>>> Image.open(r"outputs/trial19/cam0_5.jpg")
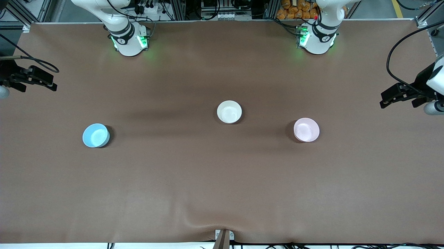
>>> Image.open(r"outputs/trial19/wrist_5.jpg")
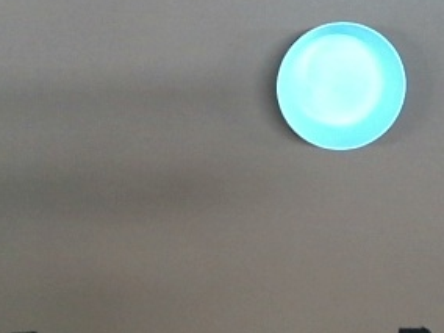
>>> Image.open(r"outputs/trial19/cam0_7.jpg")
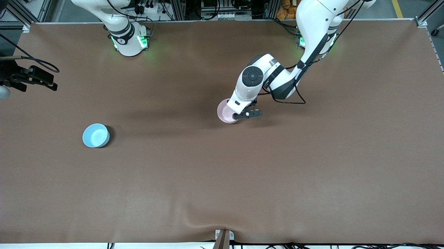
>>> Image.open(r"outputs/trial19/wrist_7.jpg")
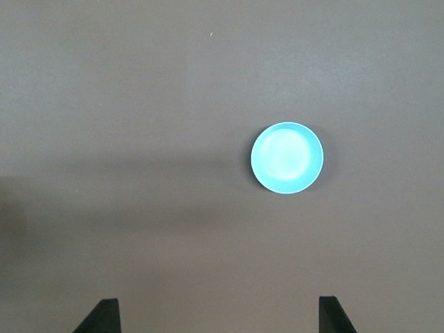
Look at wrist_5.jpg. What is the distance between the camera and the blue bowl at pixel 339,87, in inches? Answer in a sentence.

Relative to the camera, the blue bowl at pixel 339,87 sits at a depth of 23.2 in.

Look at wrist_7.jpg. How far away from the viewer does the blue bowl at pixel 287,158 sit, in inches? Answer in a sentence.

The blue bowl at pixel 287,158 sits 23.3 in from the camera.

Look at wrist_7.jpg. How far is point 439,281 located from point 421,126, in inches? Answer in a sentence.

Taking depth into account, point 439,281 and point 421,126 are 11.8 in apart.

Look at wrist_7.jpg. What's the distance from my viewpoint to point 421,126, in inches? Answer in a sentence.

The image puts point 421,126 at a depth of 22.5 in.

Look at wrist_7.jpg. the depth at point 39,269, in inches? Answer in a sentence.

Along the camera's viewing axis, point 39,269 is 26.6 in out.

